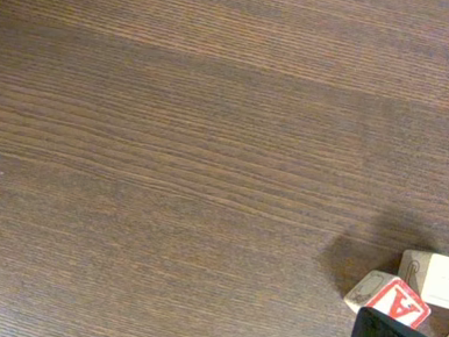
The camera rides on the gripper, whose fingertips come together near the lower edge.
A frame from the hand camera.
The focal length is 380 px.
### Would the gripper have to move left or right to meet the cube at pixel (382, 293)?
Right.

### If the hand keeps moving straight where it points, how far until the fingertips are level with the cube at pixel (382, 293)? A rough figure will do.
4 inches.

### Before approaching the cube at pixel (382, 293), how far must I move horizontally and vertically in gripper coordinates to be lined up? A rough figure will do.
Right by 5 inches / down by 3 inches.

